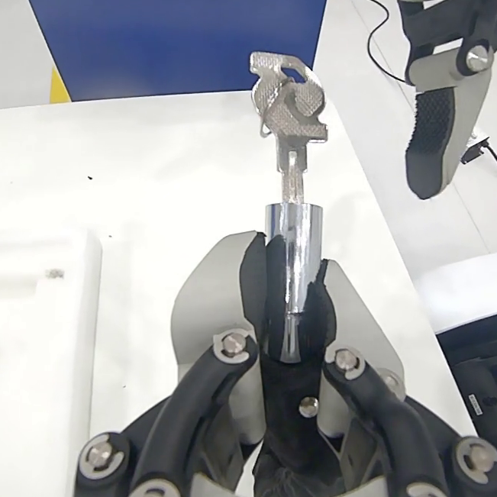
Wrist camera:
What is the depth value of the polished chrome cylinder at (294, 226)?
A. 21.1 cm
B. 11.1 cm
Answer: B
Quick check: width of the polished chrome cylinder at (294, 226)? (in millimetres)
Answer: 13 mm.
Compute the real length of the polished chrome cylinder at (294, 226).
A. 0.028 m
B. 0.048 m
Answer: B
